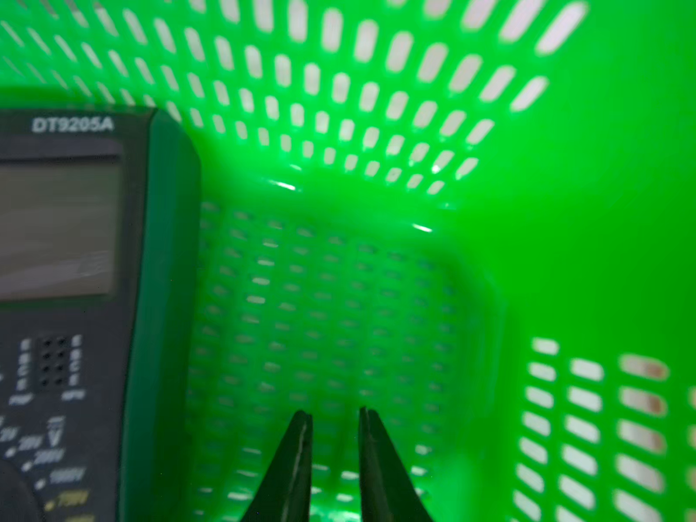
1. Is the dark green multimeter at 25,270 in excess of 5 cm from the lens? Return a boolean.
true
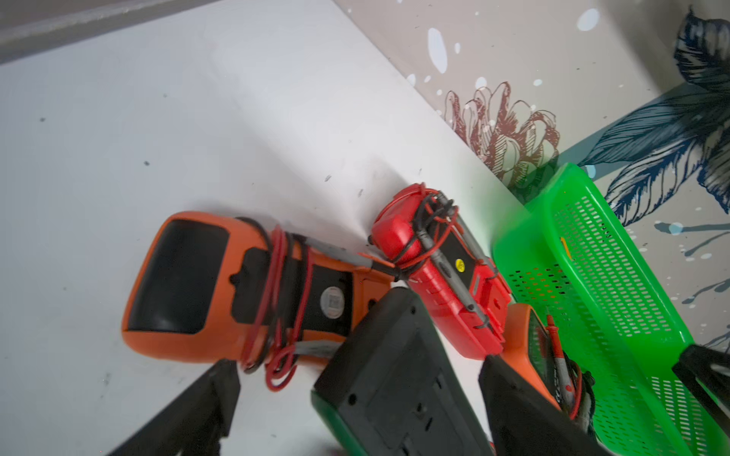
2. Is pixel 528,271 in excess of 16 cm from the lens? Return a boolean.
true
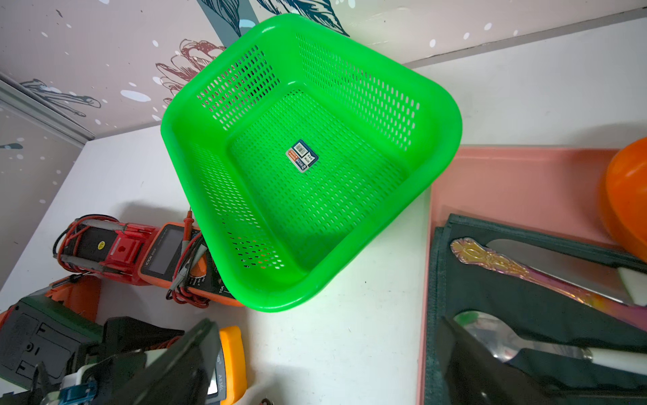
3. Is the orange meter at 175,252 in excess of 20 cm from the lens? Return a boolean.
true
